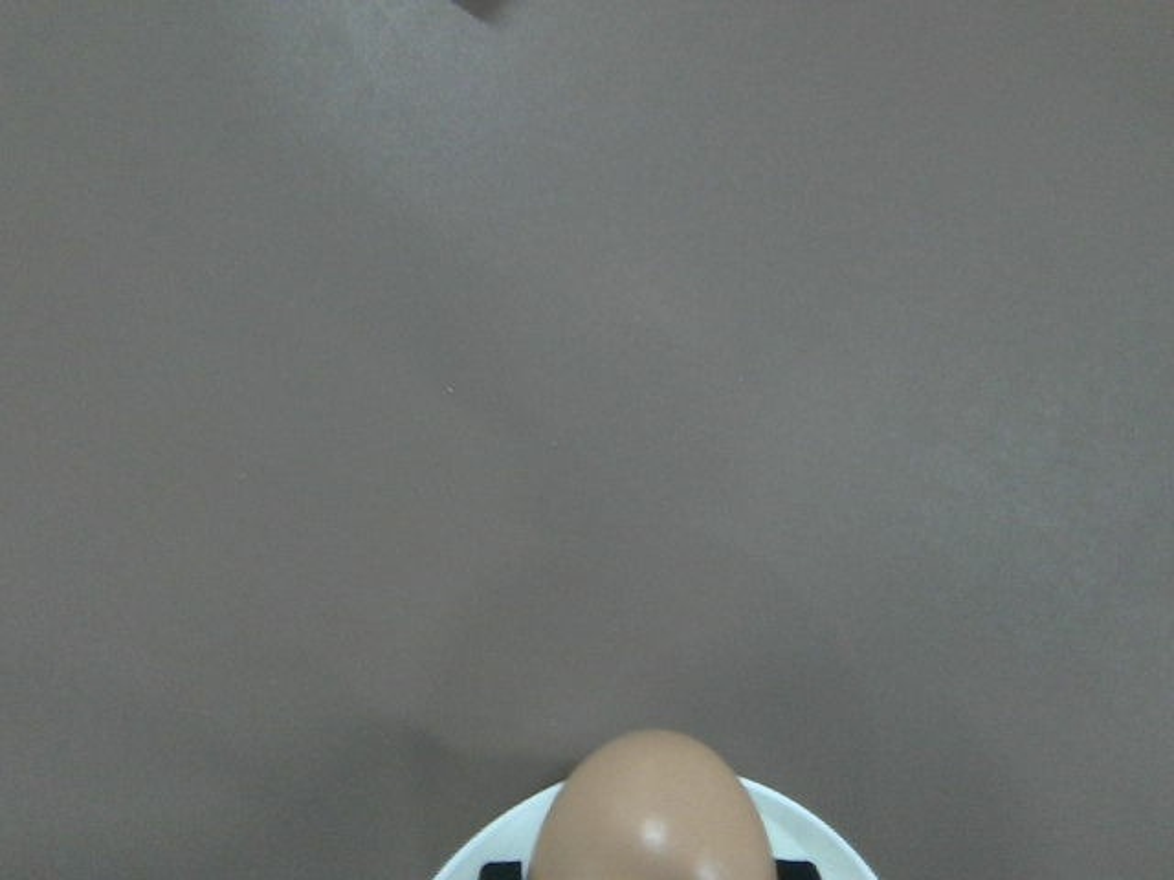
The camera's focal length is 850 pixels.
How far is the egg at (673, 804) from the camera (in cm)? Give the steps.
True span ≈ 3.6 cm
Edges: (553, 804), (753, 804)
Span in pixels = 753 − 553 = 200 px
Distance = focal length × true span ÷ span in pixels = 850 × 3.6 ÷ 200 = 15.3 cm
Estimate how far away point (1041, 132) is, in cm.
25.9
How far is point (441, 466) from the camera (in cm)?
23.1
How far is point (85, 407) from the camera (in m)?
0.224
